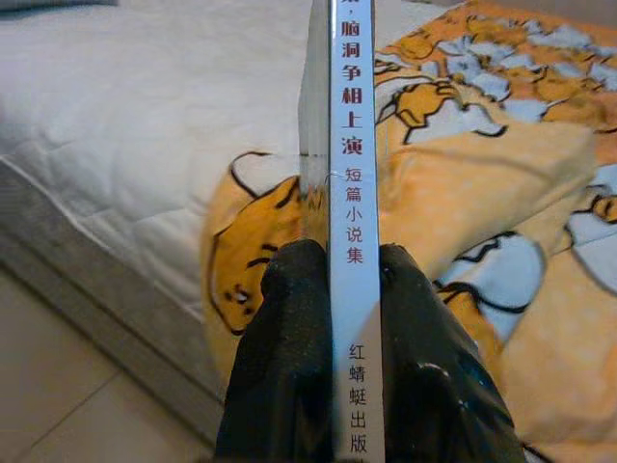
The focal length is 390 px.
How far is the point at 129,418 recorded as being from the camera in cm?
82.3

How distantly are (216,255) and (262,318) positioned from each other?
327mm

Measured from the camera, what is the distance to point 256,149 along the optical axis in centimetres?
50.5

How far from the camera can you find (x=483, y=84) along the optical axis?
69.2 centimetres

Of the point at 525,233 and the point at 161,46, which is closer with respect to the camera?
the point at 525,233

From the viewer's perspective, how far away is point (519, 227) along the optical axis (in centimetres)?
37.3

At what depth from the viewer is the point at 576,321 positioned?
326mm

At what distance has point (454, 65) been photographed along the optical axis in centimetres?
74.9

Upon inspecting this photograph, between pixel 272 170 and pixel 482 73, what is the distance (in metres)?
0.53

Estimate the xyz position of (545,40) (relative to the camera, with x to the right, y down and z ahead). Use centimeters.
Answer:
(55.5, -45.5, 92.8)

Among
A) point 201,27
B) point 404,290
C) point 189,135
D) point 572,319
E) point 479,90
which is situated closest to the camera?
point 404,290

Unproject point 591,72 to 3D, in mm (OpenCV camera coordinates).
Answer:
(562, -322, 786)

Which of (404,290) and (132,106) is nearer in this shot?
(404,290)

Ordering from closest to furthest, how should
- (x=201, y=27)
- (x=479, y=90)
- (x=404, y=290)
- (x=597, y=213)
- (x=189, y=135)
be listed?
(x=404, y=290) < (x=597, y=213) < (x=189, y=135) < (x=479, y=90) < (x=201, y=27)

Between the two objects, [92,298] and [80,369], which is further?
[80,369]

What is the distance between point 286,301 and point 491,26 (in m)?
1.15

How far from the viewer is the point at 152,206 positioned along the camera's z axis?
459mm

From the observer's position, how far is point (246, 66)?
2.353 feet

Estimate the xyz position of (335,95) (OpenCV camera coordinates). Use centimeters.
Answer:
(0.5, -2.8, 8.1)

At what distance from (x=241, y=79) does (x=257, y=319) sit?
666 mm

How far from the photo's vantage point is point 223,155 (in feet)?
1.62

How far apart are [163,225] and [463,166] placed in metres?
0.33

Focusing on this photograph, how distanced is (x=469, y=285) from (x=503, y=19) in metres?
1.02
